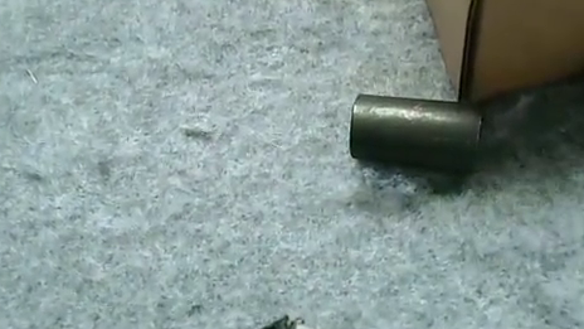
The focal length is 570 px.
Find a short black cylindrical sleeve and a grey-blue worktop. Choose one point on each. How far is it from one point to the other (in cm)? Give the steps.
Short black cylindrical sleeve: pixel (414, 132), depth ≈ 14.9 cm
Grey-blue worktop: pixel (111, 175), depth ≈ 18.0 cm
Difference in the image plane ≈ 9.1 cm
Depth difference = 18.0 − 14.9 = 3.1 cm
Total distance = √(difference in the image plane² + depth difference²) = √(9.1² + 3.1²) = 9.6 cm
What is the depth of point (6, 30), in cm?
20.2
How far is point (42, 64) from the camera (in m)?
0.196
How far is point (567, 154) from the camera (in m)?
0.155
